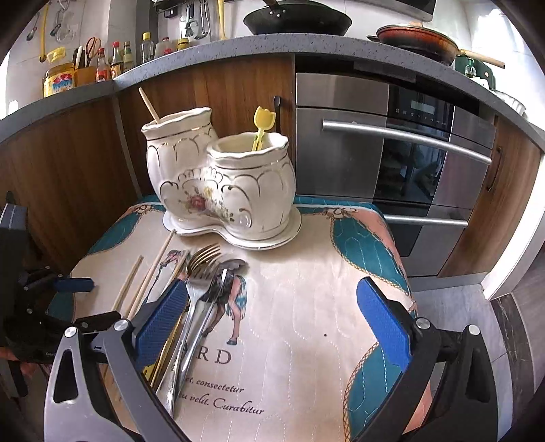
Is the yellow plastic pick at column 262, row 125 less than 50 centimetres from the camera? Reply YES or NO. YES
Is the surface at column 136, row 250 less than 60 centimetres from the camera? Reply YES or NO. YES
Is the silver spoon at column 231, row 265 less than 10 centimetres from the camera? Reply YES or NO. NO
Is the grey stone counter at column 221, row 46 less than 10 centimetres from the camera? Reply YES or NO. NO
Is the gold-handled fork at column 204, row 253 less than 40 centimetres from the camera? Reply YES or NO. YES
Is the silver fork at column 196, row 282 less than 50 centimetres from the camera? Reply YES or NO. YES
